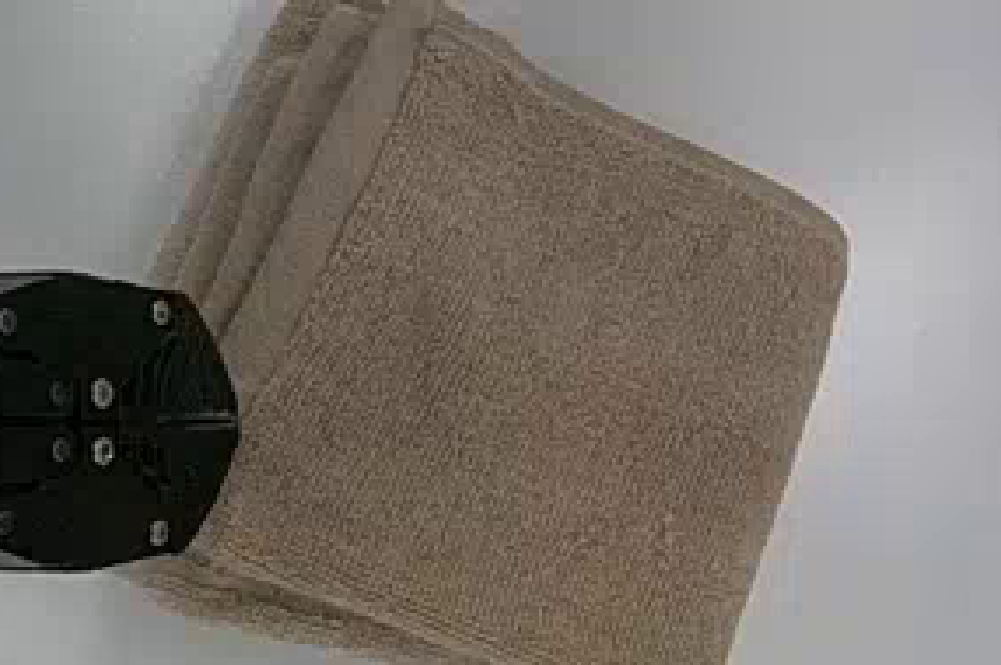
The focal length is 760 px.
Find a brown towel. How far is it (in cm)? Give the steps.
Pixel: (526, 313)
Endpoints: (164, 264), (793, 444)
Size in the image = √((793 − 164)² + (444 − 264)²) = 654 px
Actual size ≈ 21.2 cm
Depth = focal length × actual size / size in the image = 760 × 21.2 / 654 = 24.6 cm
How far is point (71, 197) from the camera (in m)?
0.23
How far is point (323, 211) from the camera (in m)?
0.23
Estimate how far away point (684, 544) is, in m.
0.24
